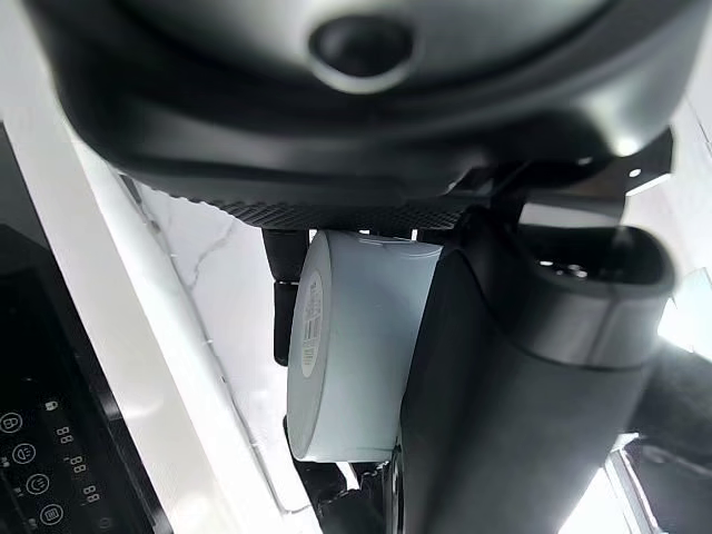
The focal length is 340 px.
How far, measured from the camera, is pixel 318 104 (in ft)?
0.16

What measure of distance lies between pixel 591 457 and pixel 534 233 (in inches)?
1.76

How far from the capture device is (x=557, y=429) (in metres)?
0.06

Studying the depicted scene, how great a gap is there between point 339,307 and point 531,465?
53 mm

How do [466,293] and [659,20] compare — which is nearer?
[659,20]

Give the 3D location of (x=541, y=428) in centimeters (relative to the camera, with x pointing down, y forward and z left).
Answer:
(2.7, 6.2, -3.1)

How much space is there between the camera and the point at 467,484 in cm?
6.8

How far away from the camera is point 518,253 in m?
0.06

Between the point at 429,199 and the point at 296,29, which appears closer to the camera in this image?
the point at 296,29

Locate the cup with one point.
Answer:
(354, 345)

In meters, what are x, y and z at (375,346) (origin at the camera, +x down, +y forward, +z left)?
(0.017, 0.087, -0.001)

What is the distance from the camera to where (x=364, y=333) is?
0.283ft

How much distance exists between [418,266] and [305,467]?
9.2 cm

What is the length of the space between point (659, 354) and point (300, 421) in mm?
91

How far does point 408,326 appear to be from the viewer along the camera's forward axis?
0.09m

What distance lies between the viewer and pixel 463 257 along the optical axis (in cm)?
6.8

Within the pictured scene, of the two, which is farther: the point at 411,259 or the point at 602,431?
the point at 411,259

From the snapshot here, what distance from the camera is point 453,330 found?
0.07 m
